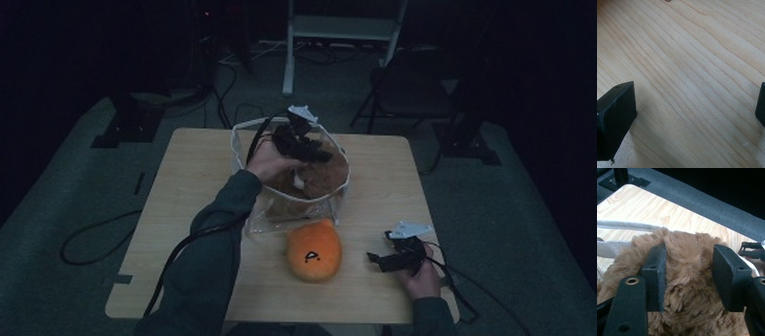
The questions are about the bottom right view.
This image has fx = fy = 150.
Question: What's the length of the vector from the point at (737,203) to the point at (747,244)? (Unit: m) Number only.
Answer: 1.2

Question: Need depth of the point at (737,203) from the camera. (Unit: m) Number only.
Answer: 1.4

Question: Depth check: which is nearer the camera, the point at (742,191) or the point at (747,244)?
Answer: point at (747,244)

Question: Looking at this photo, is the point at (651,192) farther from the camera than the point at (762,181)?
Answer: Yes

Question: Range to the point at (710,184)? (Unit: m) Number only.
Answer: 1.4

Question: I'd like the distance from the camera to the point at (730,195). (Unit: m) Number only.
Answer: 1.4

